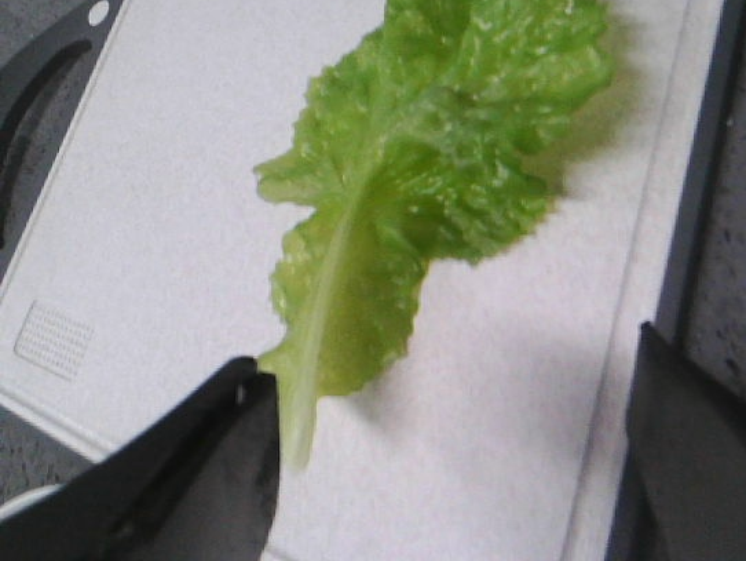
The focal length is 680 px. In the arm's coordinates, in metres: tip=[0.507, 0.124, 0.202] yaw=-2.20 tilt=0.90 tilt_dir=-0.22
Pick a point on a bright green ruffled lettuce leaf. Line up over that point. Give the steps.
Bright green ruffled lettuce leaf: at (417, 130)
Spot straight below the gripper: (586, 445)
Offset right in the image: about -0.035 m
Offset up in the image: about 0.092 m
Image right, in the arm's axes = (cos(yaw), sin(yaw)) = (cos(-2.20), sin(-2.20)) = (-0.589, -0.808)
Image up, in the arm's axes = (-sin(yaw), cos(yaw)) = (0.808, -0.589)
Move = offset right * image right + offset up * image up = -0.035 * (-0.589, -0.808) + 0.092 * (0.808, -0.589) = (0.095, -0.026) m
Target = tip + move = (0.507, 0.124) + (0.095, -0.026) = (0.602, 0.098) m
Distance to move = sqrt(0.095^2 + (-0.026)^2) = 0.098 m
Lined up before the move (within 0.02 m)? 0.098 >= 0.02, so no
